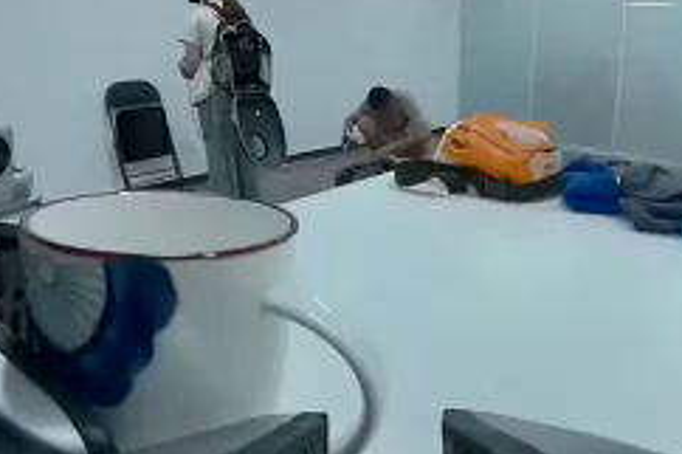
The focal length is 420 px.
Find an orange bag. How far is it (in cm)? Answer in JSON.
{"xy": [503, 148], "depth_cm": 54.8}
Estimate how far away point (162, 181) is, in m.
3.28
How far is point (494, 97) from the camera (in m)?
5.37
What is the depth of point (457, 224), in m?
0.47
